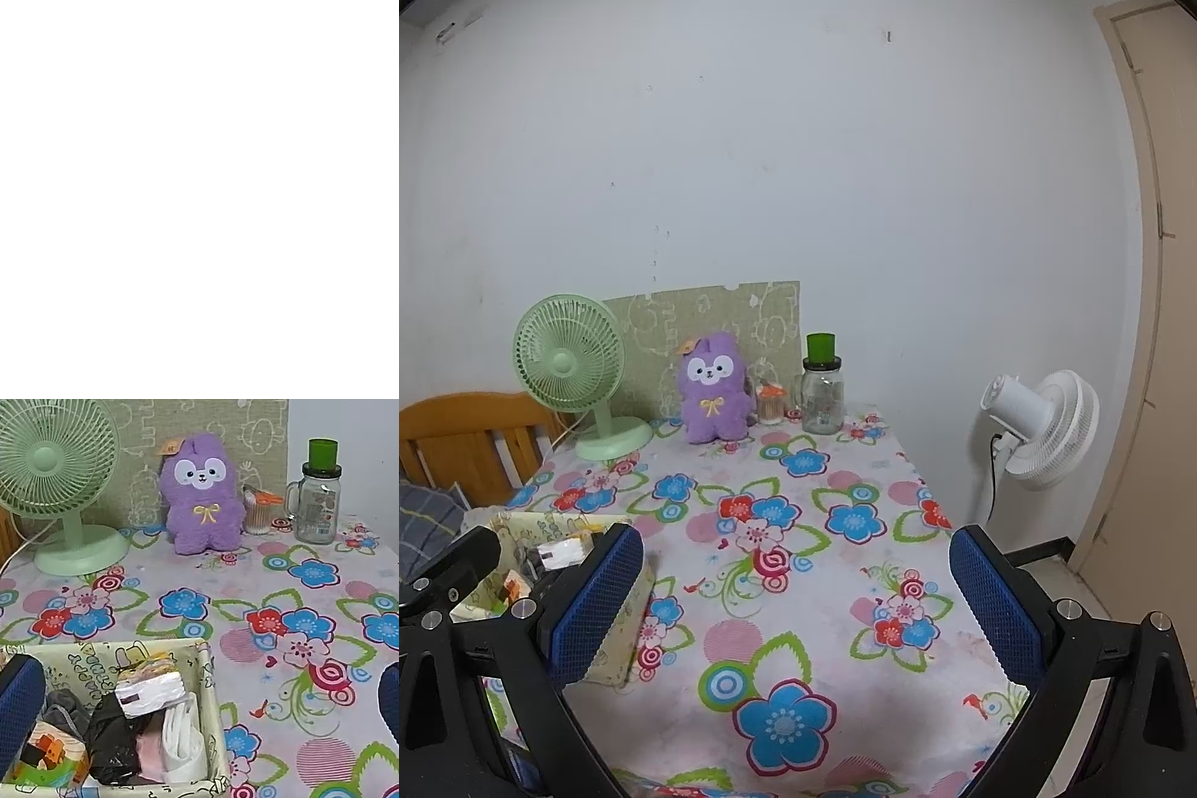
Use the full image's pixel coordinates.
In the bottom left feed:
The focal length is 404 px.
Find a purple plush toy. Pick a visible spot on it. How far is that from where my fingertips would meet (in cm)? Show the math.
Where the fingertips would meet: at (208, 648), depth ≈ 13.1 cm
Purple plush toy: at (203, 495), depth ≈ 69.0 cm
Forward = object depth − fingertip depth = 69.0 − 13.1 = 55.9 cm
Right of the fingertips ≈ -1.0 cm
Down from the fingertips ≈ -11.6 cm
Total distance = √(forward² + right² + down²) = √(55.9² + (-1.0)² + (-11.6)²) = 57.1 cm
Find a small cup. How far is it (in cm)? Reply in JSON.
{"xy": [258, 511], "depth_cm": 75.1}
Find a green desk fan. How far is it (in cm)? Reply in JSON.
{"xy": [49, 472], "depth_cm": 52.5}
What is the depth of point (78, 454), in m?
0.535
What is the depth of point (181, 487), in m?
0.696
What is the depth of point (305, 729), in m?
0.363
